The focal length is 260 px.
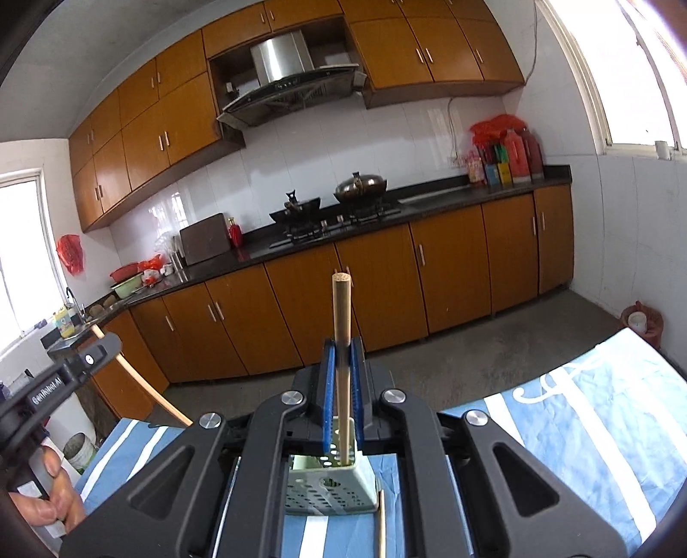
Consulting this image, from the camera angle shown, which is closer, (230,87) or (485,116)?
(230,87)

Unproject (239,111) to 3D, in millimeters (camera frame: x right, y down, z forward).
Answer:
(-595, -963, 1218)

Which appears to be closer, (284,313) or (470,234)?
(470,234)

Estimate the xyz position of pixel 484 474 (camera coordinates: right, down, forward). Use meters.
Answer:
(0.034, 0.048, 0.044)

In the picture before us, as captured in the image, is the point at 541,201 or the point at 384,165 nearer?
the point at 541,201

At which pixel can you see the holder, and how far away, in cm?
(331, 489), 20.3 cm

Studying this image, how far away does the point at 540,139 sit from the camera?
1.267 metres

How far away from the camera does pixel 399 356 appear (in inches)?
57.83

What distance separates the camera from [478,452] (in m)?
0.052

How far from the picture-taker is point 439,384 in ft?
3.836

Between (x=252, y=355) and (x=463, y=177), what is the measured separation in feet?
6.142

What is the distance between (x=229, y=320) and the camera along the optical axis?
1427 millimetres

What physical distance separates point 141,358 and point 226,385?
677 mm

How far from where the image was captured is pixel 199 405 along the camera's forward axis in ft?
4.627

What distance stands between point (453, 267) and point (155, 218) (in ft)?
7.473

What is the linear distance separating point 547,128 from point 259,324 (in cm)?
223.2

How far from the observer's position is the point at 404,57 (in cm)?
111.9

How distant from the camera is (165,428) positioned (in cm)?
42.2
